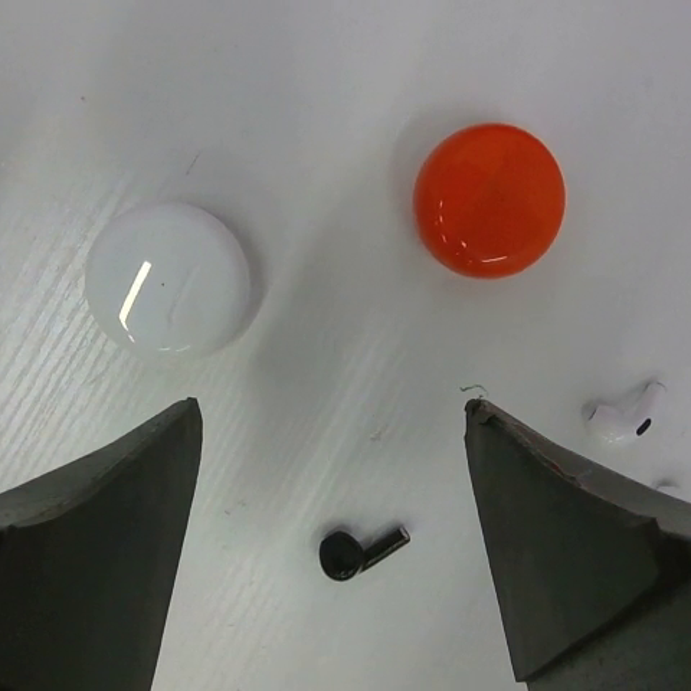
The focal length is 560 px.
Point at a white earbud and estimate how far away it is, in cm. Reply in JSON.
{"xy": [613, 425], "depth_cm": 20.0}
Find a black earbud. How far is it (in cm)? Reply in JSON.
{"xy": [344, 557], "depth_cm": 19.4}
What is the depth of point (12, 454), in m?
0.185
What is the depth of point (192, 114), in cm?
17.8
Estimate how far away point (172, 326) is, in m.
0.186
